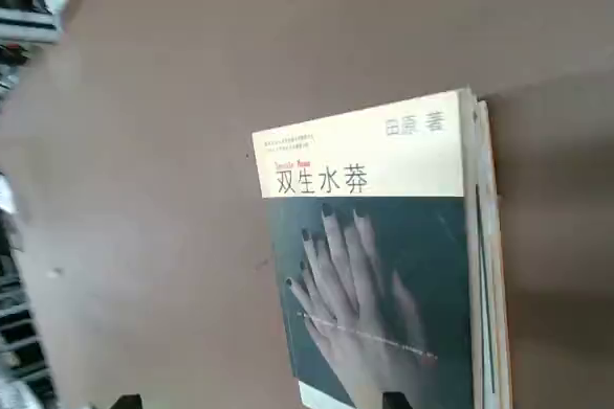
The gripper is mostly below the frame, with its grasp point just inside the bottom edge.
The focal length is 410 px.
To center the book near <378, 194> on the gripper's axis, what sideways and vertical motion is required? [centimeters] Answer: The alignment correction needed for the book near <378, 194> in the gripper's frame is 6.1 centimeters right and 7.9 centimeters up.
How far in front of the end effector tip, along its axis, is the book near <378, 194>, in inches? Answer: The forward distance from the fingertips along the tool axis to the book near <378, 194> is 3.6 inches.
